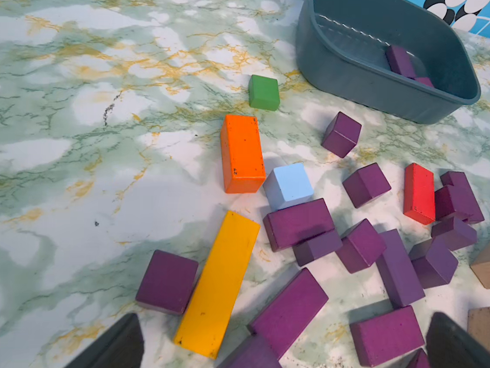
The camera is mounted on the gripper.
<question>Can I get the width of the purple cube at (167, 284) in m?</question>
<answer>About 0.031 m.</answer>
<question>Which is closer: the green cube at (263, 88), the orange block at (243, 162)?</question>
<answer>The orange block.</answer>
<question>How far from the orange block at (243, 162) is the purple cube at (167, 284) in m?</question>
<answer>About 0.101 m.</answer>
